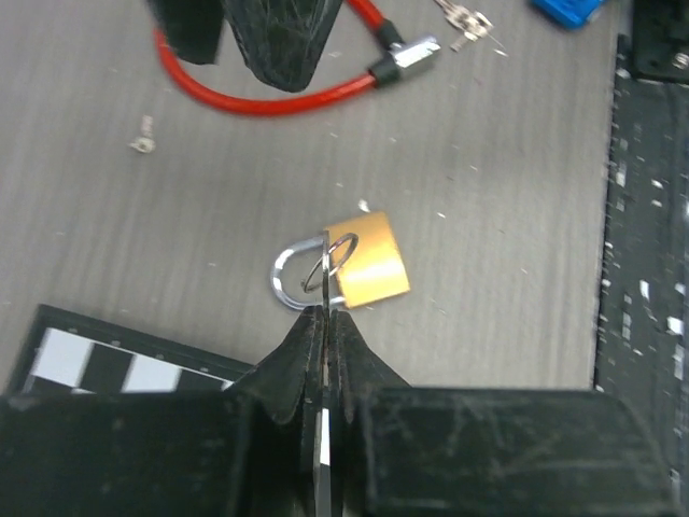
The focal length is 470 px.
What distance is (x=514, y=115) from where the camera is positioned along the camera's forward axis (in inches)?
15.63

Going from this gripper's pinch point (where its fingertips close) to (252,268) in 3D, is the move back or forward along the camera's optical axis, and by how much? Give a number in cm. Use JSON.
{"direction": "forward", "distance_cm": 22.3}

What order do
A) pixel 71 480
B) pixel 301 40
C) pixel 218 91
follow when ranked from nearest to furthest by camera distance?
pixel 71 480 → pixel 301 40 → pixel 218 91

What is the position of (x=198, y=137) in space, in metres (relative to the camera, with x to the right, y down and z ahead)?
(-0.126, -0.104, 0.397)

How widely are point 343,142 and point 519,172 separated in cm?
14.7

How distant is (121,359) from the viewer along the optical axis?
0.34 m

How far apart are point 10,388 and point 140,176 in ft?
0.62

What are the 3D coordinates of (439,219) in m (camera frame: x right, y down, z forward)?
(0.077, -0.032, 0.379)

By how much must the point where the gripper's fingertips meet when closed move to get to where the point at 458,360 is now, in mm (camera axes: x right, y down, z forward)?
(94, 59, 207)

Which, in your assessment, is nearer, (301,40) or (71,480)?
(71,480)

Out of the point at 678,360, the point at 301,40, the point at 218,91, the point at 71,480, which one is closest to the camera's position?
the point at 71,480

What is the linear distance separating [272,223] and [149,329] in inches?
5.08

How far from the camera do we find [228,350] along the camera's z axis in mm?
359

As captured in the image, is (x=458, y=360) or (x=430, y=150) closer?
(x=458, y=360)

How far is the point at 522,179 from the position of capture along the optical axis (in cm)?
38.6

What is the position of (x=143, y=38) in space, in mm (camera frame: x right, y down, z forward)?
(-183, -201, 417)

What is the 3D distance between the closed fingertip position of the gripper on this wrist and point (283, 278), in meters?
0.23

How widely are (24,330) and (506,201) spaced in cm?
40.3

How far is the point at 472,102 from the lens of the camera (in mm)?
400

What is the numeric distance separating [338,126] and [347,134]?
0.01 m

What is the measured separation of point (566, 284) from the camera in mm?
368

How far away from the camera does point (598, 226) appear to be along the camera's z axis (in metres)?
0.38

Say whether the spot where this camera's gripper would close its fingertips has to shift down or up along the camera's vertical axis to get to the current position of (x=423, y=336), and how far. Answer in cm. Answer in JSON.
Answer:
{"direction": "down", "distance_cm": 4.1}

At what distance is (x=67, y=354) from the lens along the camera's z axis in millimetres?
340

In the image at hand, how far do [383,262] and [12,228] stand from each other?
0.31 metres

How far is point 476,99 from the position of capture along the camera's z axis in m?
0.40

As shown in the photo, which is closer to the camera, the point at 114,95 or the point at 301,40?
the point at 301,40
